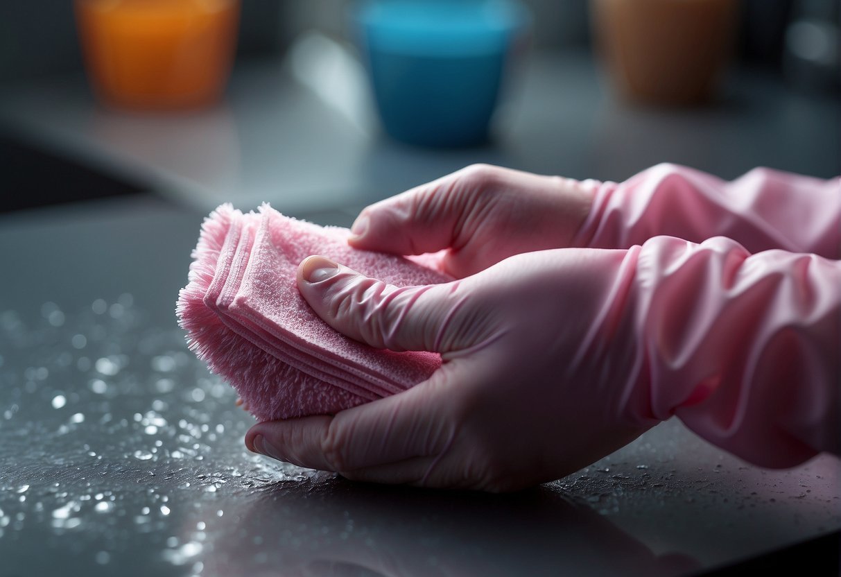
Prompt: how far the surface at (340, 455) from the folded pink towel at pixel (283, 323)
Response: 6 cm

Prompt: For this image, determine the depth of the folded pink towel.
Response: 59 cm

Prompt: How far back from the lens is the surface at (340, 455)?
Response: 60 cm

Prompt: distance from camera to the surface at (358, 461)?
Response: 60 cm

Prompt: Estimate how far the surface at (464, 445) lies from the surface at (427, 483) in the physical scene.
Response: 3 cm

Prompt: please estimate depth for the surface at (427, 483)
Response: 61 cm

